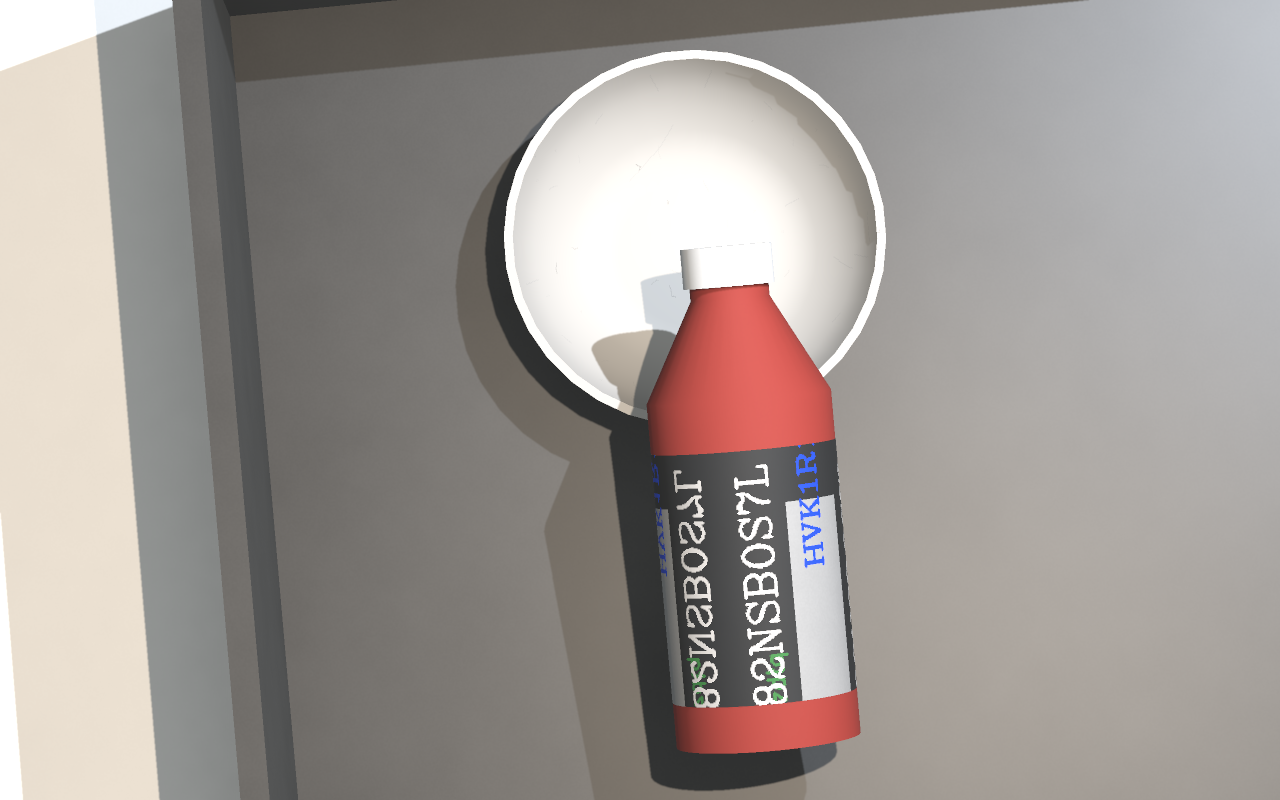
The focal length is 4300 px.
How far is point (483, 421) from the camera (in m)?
1.470
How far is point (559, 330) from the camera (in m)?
1.454
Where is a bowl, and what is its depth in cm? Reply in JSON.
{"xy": [685, 187], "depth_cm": 147.7}
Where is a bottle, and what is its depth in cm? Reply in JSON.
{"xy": [749, 521], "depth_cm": 137.6}
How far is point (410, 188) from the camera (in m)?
1.481
